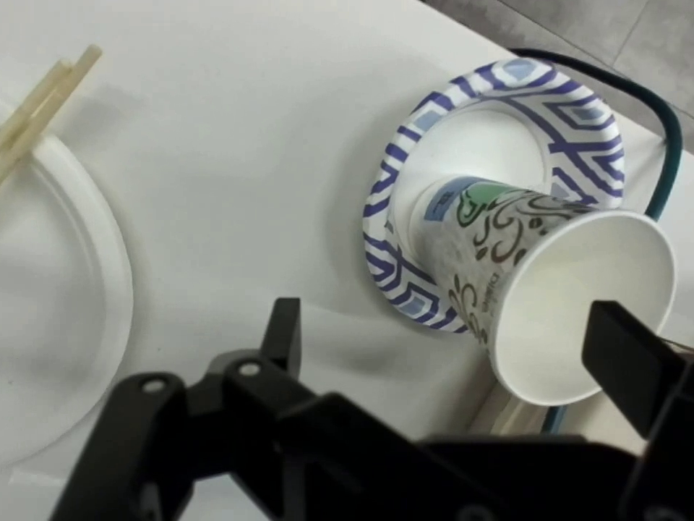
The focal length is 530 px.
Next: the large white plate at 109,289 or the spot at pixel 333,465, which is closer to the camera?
The spot at pixel 333,465
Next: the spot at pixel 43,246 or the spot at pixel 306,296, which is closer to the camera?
The spot at pixel 43,246
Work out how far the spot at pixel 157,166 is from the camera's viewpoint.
10.2 in
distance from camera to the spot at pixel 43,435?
11.0 in
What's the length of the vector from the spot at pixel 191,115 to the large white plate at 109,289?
3.7 in
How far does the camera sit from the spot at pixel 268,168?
10.8 in
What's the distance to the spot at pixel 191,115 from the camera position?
10.0 in
